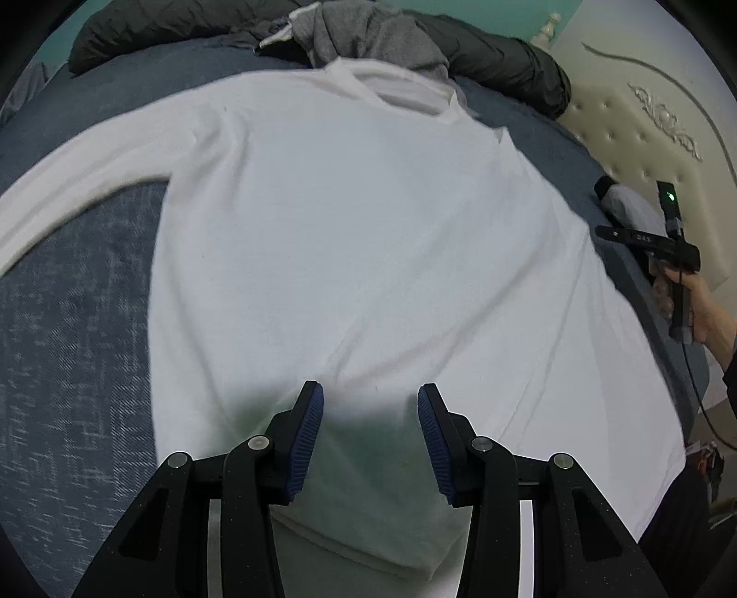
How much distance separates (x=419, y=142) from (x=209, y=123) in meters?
0.197

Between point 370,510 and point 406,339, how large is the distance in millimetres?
83

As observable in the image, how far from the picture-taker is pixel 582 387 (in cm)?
16.5

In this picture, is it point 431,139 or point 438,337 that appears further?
point 431,139

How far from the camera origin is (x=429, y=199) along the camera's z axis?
0.196 metres

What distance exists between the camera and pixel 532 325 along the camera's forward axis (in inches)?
6.74

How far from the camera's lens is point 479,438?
2.94 inches

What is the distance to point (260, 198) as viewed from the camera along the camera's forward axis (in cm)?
15.1

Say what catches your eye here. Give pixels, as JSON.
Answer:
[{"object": "cream tufted headboard", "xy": [645, 137]}]

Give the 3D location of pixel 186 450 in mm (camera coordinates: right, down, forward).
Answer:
(-75, 57, 87)

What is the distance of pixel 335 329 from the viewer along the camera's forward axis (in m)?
0.130

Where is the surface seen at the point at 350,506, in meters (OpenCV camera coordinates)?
(-0.008, 0.082, 0.097)

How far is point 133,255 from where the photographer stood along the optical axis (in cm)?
11.3

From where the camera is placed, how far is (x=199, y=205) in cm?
13.5

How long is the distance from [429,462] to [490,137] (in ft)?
1.313

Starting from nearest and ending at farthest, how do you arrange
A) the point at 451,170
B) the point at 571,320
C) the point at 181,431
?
the point at 181,431 → the point at 571,320 → the point at 451,170

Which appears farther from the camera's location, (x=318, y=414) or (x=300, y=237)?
(x=300, y=237)

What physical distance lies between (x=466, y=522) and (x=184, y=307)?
0.173 m
